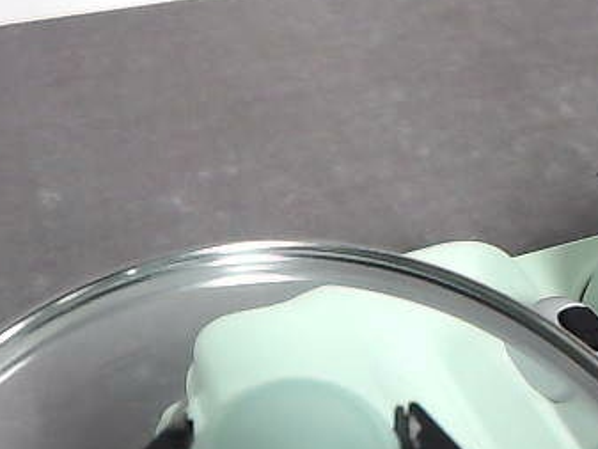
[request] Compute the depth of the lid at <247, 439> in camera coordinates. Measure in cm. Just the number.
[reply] 10.8
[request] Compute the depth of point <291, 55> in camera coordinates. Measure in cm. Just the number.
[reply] 63.7
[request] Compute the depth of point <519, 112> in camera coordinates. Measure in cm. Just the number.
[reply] 60.5
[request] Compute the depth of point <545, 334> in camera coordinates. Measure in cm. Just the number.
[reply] 18.0
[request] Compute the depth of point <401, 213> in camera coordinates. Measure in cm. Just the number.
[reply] 52.6
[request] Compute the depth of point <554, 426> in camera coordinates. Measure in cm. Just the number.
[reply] 17.5
